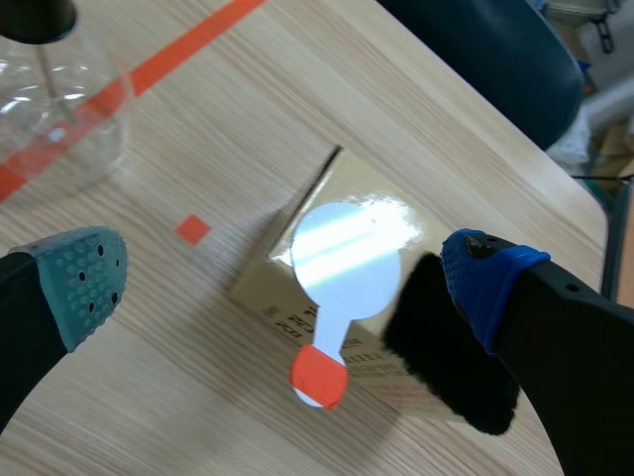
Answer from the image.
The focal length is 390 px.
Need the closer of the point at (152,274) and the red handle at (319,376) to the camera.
The closer one is the red handle at (319,376).
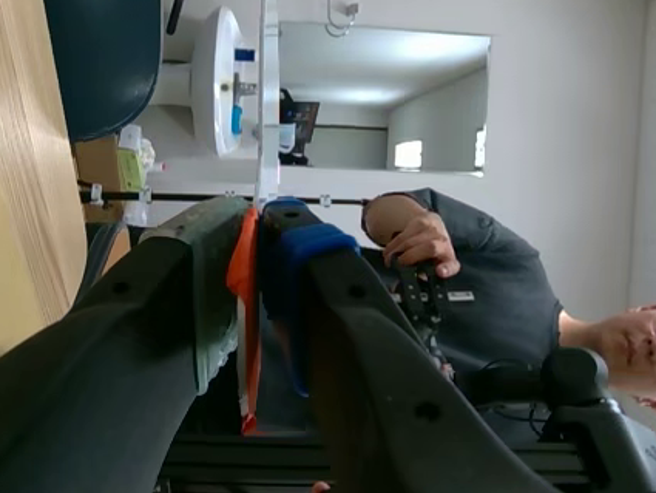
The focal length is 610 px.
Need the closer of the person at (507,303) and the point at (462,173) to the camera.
The closer one is the person at (507,303).
